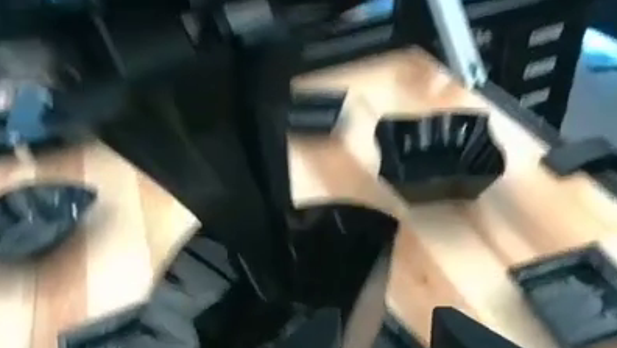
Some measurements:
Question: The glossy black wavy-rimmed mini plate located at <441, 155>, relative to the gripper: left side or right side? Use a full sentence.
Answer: The glossy black wavy-rimmed mini plate located at <441, 155> lies to the gripper's right.

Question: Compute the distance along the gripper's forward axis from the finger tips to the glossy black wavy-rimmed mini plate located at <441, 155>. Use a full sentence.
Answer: The approach-axis offset between the TCP and the glossy black wavy-rimmed mini plate located at <441, 155> is 26.7 cm.

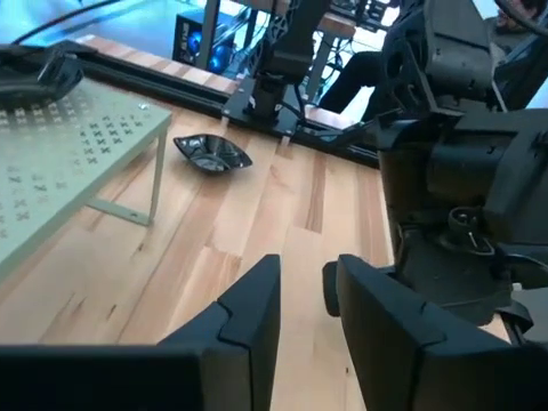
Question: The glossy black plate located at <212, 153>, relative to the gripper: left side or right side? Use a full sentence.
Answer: The glossy black plate lies to the gripper's left.

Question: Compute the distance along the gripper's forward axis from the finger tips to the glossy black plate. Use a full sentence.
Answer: The approach-axis offset between the TCP and the glossy black plate is 41.1 cm.

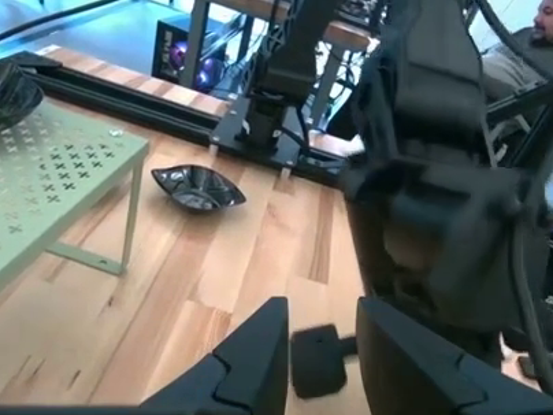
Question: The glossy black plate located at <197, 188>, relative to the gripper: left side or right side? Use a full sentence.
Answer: The glossy black plate located at <197, 188> lies to the gripper's left.

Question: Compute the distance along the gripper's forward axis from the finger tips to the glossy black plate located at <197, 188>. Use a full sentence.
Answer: The approach-axis offset between the TCP and the glossy black plate located at <197, 188> is 40.9 cm.

